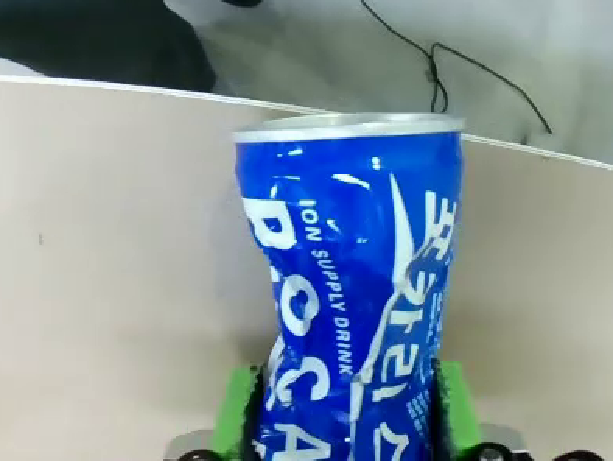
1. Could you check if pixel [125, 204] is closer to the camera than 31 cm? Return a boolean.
True
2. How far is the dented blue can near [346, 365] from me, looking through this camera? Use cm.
11.3 cm
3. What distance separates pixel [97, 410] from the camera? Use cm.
18.0 cm
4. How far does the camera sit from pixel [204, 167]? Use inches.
6.3 in
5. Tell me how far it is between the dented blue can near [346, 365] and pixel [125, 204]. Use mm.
88 mm
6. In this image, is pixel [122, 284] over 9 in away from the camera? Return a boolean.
False
